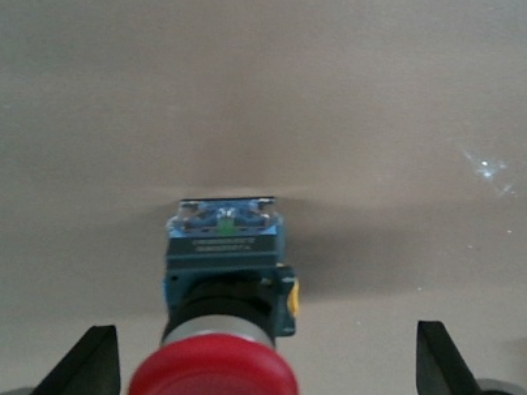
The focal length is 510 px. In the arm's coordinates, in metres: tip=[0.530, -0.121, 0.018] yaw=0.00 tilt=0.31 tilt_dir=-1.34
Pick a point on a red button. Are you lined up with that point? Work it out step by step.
Red button: pixel (213, 391)
Going straight down, the gripper lands at: (271, 334)
Offset right in the image ≈ -0.014 m
Offset up in the image ≈ 0.020 m, after correcting for the viewing angle (in raw pixels, the point is below the landing spot)
Image right, in the arm's axes = (cos(yaw), sin(yaw)) = (cos(0.00), sin(0.00)) = (1.000, 0.000)
Image up, in the arm's axes = (-sin(yaw), cos(yaw)) = (0.000, 1.000)
Move = offset right × image right + offset up × image up = -0.014 × (1.000, 0.000) + 0.020 × (0.000, 1.000) = (-0.014, 0.020) m
Goal = tip + move = (0.530, -0.121) + (-0.014, 0.020) = (0.516, -0.101) m
Distance to move = √((-0.014)² + 0.020²) = 0.024 m
Lined up (within 0.02 m)? 0.024 ≥ 0.02, so no
